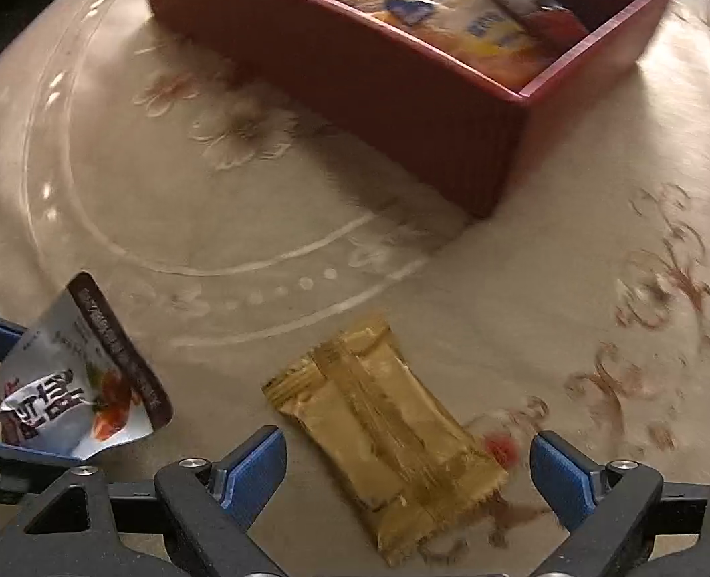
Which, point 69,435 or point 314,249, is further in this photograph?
point 314,249

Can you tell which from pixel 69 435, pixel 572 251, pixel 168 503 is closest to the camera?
pixel 168 503

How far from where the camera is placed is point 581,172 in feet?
0.704

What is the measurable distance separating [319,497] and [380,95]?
0.503ft

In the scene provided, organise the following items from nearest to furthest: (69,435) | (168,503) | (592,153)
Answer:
(168,503) < (69,435) < (592,153)

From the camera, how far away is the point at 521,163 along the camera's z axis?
0.178 meters

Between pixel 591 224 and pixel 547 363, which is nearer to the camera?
pixel 547 363

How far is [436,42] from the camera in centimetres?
18.2

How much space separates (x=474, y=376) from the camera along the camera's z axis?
17.5 centimetres

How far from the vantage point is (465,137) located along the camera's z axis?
0.566 feet

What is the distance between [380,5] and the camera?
187mm

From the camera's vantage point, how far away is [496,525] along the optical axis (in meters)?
0.151

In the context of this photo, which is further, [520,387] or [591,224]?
[591,224]

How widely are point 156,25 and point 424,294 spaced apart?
0.864 feet

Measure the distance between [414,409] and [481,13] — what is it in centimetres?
16.8

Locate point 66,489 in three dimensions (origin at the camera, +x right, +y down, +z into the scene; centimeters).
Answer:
(-5.6, 3.6, 7.7)

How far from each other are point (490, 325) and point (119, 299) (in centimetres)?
15.2

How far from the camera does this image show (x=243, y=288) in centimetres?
19.5

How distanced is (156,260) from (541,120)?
0.163 metres

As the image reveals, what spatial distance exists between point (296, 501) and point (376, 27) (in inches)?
6.63

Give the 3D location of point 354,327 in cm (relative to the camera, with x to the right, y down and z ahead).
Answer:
(0.0, 1.4, 17.8)

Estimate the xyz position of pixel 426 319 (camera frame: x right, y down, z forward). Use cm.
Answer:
(2.7, 1.2, 18.6)

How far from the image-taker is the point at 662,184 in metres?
0.211
